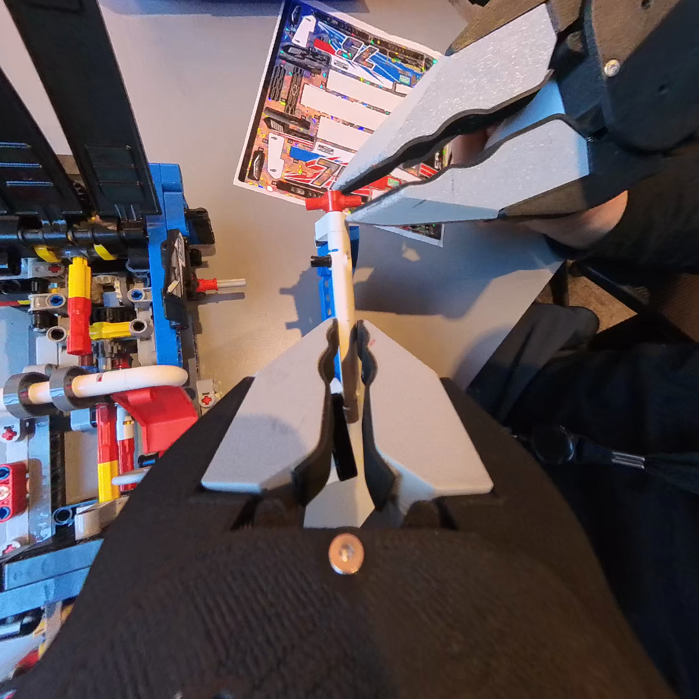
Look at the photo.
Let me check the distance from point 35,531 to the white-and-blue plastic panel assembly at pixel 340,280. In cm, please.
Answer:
approximately 17.5 cm
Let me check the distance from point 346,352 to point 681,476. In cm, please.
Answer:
approximately 20.8 cm
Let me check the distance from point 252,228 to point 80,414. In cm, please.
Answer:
approximately 14.2 cm
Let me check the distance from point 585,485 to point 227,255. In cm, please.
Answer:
approximately 28.9 cm
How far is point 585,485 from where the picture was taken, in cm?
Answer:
approximately 20.4 cm
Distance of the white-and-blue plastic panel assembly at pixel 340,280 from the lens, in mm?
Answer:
approximately 129 mm
